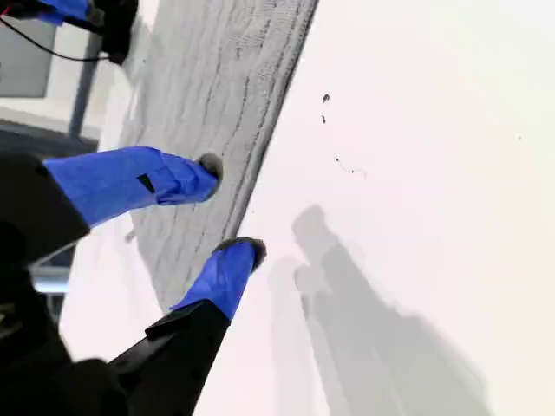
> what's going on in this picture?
a black gripper with blue-wrapped fingers is reaching over a white surface with a grey cloth on it and a few small dark specks.
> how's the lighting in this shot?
it's very bright, with the white surface looking washed out and the gripper casting a soft shadow.
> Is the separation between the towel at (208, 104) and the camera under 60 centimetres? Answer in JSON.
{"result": true}
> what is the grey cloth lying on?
it's lying on a white surface.
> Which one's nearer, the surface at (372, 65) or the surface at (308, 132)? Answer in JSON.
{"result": "surface at (372, 65)"}
